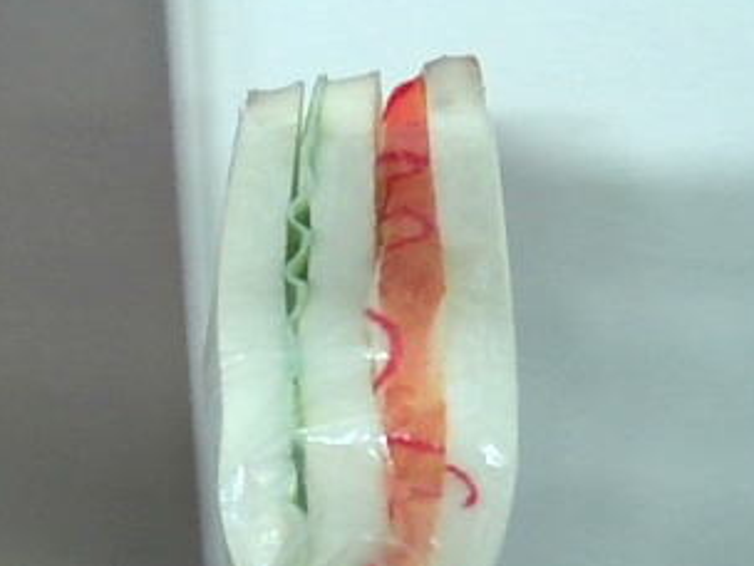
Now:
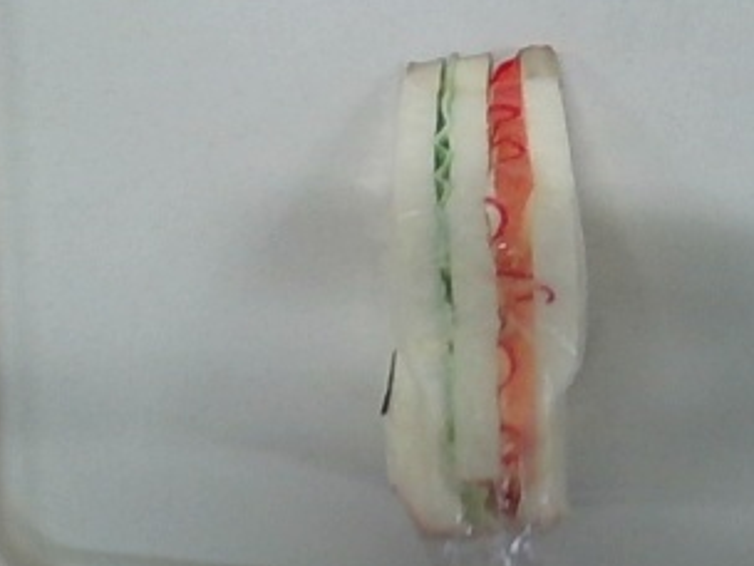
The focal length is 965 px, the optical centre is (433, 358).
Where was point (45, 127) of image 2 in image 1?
hidden
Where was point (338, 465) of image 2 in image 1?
[604, 475]
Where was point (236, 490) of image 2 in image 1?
hidden
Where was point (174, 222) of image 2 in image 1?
hidden
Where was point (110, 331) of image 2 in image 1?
hidden
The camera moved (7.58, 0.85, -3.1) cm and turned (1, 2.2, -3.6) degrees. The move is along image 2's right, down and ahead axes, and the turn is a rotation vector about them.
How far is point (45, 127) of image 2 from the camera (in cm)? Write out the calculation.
In image 1: hidden, so can't triangulate
Estimated depth ~ 31.1 cm
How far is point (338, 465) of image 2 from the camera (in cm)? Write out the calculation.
In image 1: (604, 475)
Lens distortion: small
Without the rotation = (604, 475) rotated by (-1, -2.2, 3.6) degrees = (558, 501)
Shift in x = 558 - 338 = 220 px
Pixels from centre = 558 - 433 = 125 px
Depth = (focal length * move right - pixels from centre * move ahead) / shift = (965 * 7.58 - 125 * (-3.1)) / 220 = (7314.7 - (-387.5)) / 220 = 7702.2 / 220 = 35.0 cm
